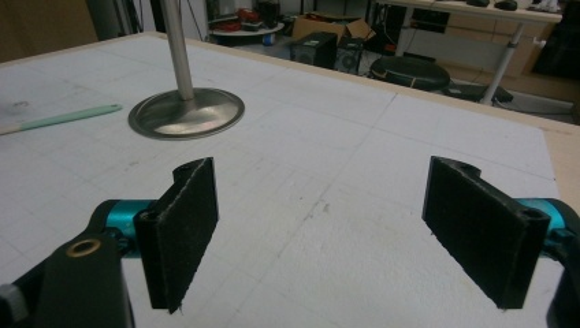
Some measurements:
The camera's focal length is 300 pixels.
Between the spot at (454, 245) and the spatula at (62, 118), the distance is 0.444 m.
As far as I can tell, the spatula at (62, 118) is 0.369 m from the camera.
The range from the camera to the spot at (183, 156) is 0.316 m.
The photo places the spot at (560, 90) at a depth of 2.083 m.
